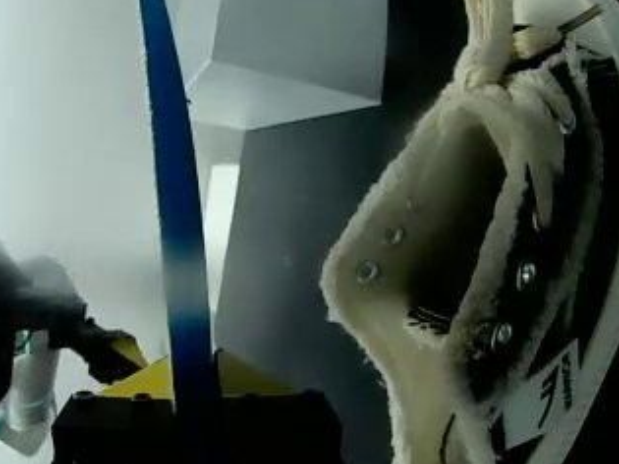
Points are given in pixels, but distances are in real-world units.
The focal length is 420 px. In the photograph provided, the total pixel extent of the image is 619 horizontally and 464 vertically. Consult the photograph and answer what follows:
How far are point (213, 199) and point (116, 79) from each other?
56.1 cm

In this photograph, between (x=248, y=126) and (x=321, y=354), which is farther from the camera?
(x=248, y=126)

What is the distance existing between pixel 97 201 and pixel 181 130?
4.725ft

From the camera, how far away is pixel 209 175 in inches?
58.76

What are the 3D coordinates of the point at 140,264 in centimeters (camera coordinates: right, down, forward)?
(-62.1, 12.6, 144.5)

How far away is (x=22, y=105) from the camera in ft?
3.784

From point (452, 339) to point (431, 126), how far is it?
0.260ft

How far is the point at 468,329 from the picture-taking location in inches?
3.96

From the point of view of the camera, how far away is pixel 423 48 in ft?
0.903

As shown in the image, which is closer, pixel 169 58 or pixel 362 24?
pixel 169 58

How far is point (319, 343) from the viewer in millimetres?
369

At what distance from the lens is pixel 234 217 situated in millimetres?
662

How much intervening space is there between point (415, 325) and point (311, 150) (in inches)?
12.16

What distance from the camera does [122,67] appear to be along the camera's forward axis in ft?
4.222

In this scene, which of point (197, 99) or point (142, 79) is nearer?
point (197, 99)

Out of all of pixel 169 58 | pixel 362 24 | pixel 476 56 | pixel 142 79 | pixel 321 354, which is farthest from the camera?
pixel 142 79

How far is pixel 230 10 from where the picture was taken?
258 mm

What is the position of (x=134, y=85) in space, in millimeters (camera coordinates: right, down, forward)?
(-608, -528, 1319)

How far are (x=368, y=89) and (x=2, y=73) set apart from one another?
143.6 centimetres

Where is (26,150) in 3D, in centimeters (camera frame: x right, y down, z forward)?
(-98.2, -28.7, 119.0)

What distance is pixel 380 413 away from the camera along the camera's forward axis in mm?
275

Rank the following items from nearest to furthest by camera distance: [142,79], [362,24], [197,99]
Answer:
1. [362,24]
2. [197,99]
3. [142,79]

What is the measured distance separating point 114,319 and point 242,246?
1.089 m
